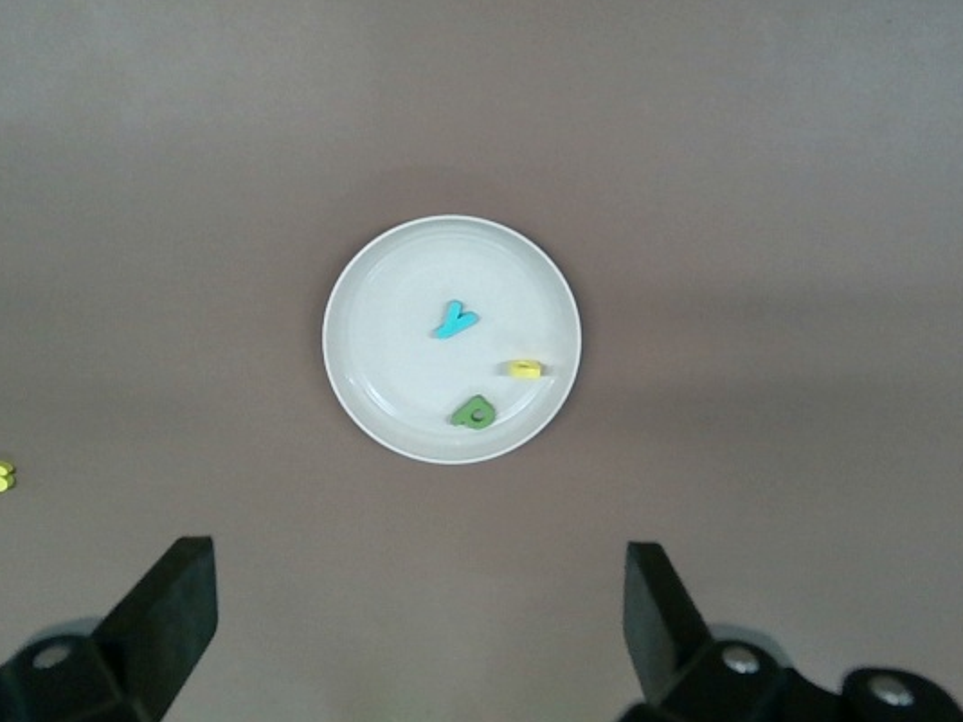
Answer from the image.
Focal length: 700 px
Shift the hand to face the beige plate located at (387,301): how much over and up or down, in centimetres? Round it.
=> Left by 5 centimetres / up by 2 centimetres.
What is the projected distance from the fingertips to the beige plate along the approach direction, in centimetres? Round it.
=> 39 centimetres.
